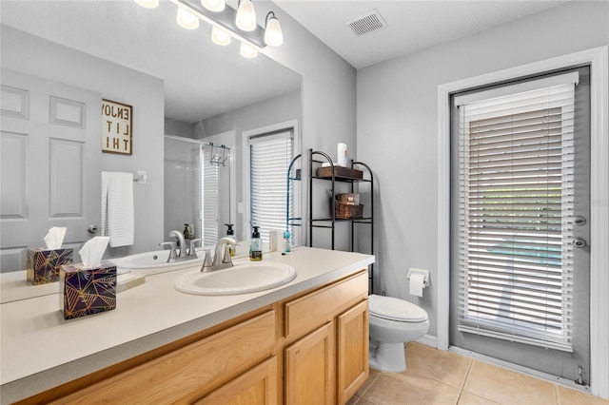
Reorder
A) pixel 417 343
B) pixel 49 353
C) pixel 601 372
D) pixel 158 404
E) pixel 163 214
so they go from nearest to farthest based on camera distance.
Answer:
pixel 49 353, pixel 158 404, pixel 163 214, pixel 601 372, pixel 417 343

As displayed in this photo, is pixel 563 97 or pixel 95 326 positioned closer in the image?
pixel 95 326

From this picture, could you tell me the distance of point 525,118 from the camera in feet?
6.53

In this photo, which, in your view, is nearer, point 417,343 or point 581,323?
point 581,323

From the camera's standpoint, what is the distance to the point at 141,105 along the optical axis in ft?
4.18

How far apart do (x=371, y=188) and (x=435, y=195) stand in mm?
531

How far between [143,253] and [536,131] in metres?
2.48

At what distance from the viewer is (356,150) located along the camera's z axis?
270 cm

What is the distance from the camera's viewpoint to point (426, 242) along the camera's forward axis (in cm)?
232

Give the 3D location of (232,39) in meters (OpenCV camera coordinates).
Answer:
(-0.41, -0.92, 1.64)

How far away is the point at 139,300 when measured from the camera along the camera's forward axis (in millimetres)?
950

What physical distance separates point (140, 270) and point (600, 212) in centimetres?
250

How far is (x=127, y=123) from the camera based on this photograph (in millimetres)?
1215

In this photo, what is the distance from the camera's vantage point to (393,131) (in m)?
2.49

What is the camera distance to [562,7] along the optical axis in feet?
5.95

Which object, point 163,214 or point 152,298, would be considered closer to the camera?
point 152,298

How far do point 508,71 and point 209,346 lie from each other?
95.3 inches

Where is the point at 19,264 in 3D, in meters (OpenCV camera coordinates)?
(-0.95, 0.21, 0.96)

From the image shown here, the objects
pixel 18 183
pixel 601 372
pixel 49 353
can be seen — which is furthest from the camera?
pixel 601 372

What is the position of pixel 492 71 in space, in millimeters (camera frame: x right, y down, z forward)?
(1337, -931, 2059)

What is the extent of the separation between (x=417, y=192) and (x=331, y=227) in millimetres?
811

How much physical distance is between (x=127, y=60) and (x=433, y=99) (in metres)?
2.08

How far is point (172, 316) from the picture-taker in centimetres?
82
